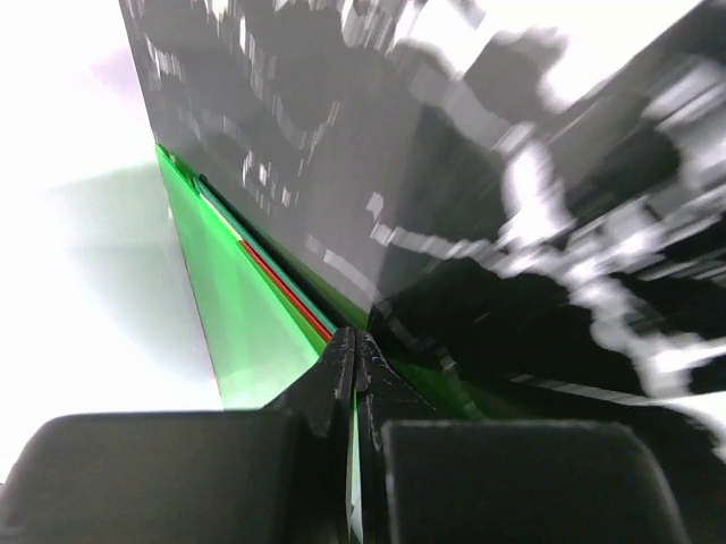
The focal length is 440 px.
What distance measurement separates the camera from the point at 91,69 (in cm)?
19.1

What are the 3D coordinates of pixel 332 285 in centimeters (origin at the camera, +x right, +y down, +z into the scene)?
(-1.1, 0.3, 15.0)

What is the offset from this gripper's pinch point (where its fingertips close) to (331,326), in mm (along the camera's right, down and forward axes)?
(-10, -1, 10)

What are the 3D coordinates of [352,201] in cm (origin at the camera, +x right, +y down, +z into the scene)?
(-0.3, -2.0, 11.8)

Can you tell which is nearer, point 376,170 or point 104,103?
point 376,170

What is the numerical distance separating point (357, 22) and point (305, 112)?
0.032m

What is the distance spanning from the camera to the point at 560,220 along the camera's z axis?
0.074 meters

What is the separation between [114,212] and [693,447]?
269mm

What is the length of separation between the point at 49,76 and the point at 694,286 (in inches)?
9.08

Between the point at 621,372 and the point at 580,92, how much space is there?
0.162 ft

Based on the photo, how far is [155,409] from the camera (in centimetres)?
41.1

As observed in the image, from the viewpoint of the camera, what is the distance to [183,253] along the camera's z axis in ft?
1.001

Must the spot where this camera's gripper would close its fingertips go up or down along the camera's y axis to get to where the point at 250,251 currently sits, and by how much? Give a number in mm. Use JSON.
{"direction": "up", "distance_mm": 30}

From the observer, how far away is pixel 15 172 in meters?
0.196

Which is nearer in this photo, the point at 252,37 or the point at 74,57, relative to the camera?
the point at 252,37

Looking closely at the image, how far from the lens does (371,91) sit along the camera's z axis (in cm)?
9.3

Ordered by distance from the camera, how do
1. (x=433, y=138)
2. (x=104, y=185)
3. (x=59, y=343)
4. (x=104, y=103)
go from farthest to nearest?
(x=59, y=343), (x=104, y=185), (x=104, y=103), (x=433, y=138)

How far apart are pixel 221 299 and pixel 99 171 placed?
0.306 ft

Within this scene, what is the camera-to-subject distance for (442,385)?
0.418ft

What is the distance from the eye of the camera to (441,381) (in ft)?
0.416

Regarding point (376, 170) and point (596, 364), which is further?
point (376, 170)

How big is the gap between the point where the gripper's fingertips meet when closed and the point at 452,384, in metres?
0.038

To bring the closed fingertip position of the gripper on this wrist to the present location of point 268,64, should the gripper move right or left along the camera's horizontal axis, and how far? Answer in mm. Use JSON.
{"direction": "left", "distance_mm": 24}

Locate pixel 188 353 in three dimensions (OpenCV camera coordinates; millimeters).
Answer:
(-157, 69, 394)

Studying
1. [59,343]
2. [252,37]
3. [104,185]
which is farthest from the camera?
[59,343]

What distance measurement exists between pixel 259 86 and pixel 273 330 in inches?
4.20

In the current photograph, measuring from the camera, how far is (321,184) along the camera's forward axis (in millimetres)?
125
